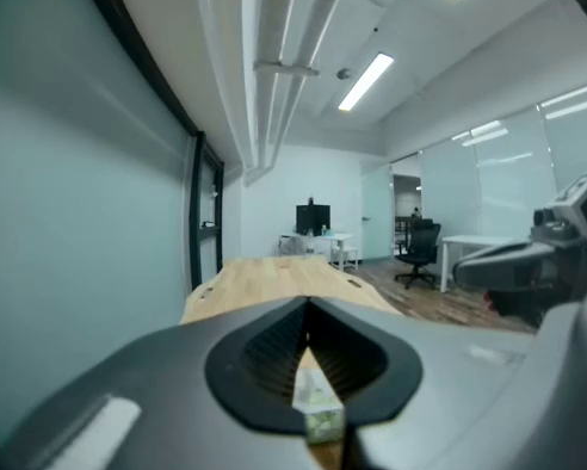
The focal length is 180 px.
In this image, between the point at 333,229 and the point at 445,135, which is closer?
the point at 445,135

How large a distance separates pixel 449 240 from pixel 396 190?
255.4 centimetres

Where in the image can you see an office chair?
[419,249]

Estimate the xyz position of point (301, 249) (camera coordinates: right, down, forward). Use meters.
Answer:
(0.147, 0.288, 3.464)

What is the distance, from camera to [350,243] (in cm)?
391.9

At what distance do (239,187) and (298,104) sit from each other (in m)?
2.410

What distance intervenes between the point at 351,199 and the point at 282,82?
274.5 centimetres

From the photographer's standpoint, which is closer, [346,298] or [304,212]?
[346,298]

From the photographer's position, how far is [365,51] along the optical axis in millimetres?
1712

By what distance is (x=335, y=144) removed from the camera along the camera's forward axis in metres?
3.696

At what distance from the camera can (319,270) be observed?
3.669 ft

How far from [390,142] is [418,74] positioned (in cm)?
182.9

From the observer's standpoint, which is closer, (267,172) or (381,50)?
(381,50)

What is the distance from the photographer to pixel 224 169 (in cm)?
231.0

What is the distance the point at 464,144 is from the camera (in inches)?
78.01

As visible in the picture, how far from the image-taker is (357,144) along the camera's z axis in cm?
380.4

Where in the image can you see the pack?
(317, 404)

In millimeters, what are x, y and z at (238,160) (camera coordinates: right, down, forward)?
(-740, -961, 2186)

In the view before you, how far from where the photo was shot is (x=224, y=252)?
2.425 metres
